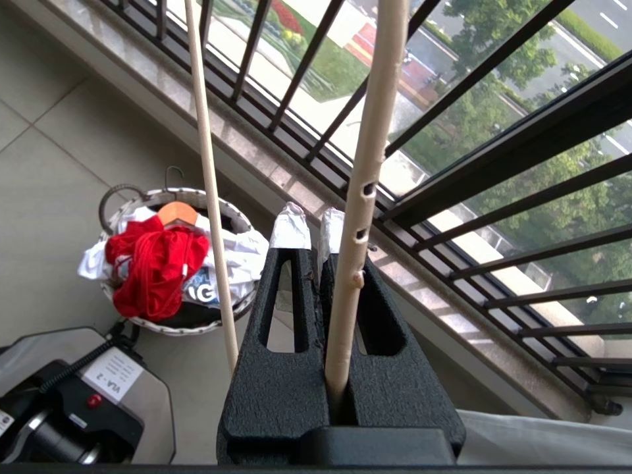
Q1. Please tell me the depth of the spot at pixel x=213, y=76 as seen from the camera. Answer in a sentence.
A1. From where the picture was taken, the spot at pixel x=213, y=76 is about 1094 mm away.

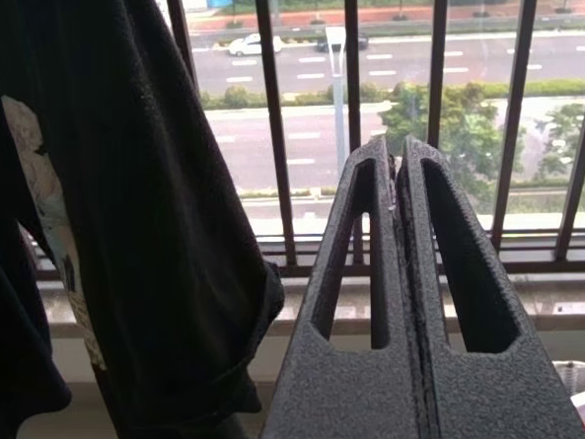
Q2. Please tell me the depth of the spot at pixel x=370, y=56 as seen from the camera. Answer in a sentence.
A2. From where the picture was taken, the spot at pixel x=370, y=56 is about 951 mm away.

